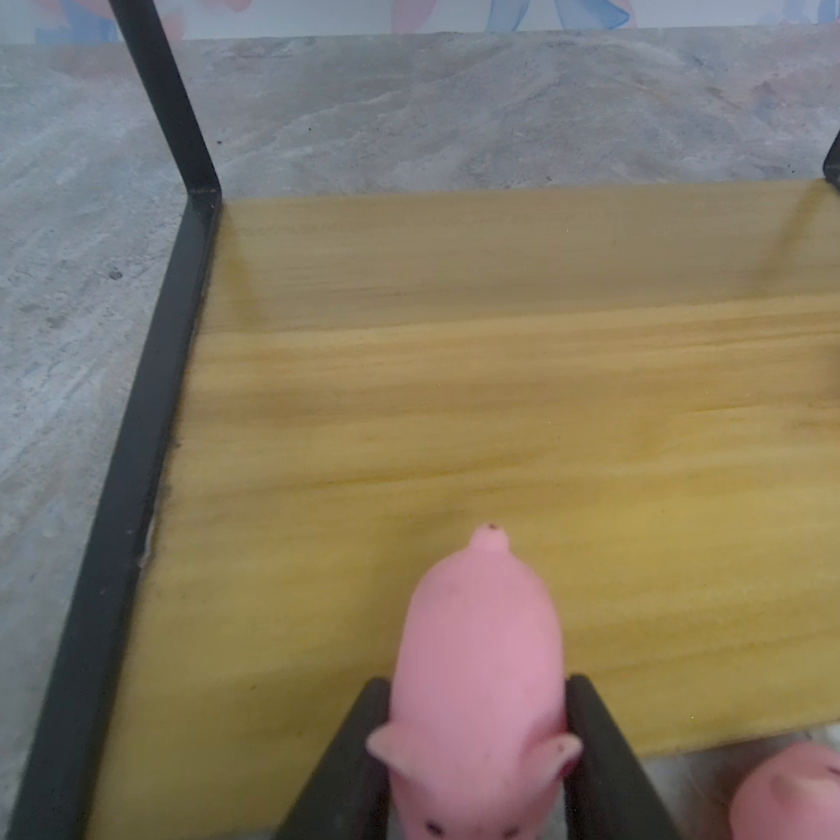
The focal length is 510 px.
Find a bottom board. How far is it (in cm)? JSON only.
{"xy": [546, 385], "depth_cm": 15.9}
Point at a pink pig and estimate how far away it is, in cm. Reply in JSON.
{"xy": [473, 654], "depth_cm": 8.2}
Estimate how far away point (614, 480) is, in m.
0.14
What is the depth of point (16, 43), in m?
0.33
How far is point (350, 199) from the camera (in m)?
0.21
